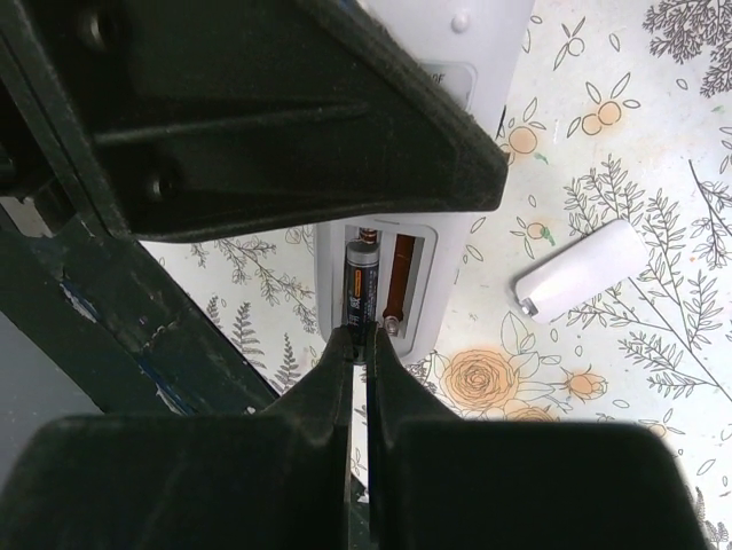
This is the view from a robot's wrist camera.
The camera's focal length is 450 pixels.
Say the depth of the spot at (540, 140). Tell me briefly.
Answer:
Estimated at 20.2 cm.
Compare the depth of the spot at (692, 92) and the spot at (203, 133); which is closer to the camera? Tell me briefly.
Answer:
the spot at (203, 133)
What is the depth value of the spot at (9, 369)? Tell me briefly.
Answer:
About 31.8 cm from the camera.
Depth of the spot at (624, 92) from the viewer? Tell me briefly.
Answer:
Looks like 18.9 cm.
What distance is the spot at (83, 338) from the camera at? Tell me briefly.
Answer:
29.5 cm, roughly.
